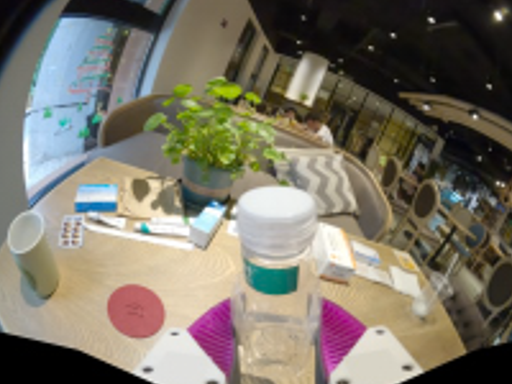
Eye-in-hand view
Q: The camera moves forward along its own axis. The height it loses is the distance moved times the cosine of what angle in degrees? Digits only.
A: 65
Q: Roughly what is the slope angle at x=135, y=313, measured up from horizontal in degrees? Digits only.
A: 0
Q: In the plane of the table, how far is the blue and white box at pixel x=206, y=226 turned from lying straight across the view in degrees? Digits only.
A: 75
